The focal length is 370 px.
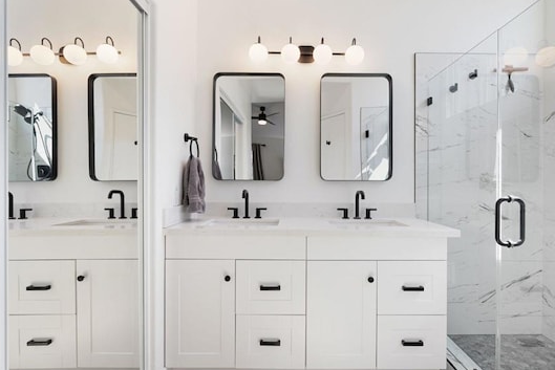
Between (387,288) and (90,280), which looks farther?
(387,288)

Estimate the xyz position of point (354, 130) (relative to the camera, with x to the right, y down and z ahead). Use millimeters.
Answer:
(528, -375, 2563)

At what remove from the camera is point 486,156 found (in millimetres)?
1990

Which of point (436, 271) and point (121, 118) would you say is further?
point (436, 271)

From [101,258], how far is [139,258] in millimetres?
316

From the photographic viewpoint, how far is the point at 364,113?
2.57 metres

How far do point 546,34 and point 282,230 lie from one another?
1.49m

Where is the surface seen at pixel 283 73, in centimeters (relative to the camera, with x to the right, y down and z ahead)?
(5, -77, 261)

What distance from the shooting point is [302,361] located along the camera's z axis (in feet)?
6.58

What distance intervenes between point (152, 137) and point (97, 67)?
52 cm

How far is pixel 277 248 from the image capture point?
6.61 ft

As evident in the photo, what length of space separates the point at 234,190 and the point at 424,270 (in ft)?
4.39

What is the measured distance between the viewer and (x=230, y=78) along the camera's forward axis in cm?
262

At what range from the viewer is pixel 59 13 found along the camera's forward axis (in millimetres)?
1185

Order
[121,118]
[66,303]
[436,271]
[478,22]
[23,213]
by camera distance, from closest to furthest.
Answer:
1. [23,213]
2. [66,303]
3. [121,118]
4. [436,271]
5. [478,22]

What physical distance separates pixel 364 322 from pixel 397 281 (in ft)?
0.92

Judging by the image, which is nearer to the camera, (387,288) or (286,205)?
(387,288)

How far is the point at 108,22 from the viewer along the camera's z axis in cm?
149

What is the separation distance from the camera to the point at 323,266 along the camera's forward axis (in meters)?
2.00

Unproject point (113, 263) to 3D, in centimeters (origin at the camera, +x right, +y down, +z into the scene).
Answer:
(-68, 33, 158)

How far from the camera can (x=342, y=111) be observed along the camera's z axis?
2.57m

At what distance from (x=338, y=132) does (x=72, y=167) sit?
1.74m

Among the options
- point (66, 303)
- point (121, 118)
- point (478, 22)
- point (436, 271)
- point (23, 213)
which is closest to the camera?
point (23, 213)
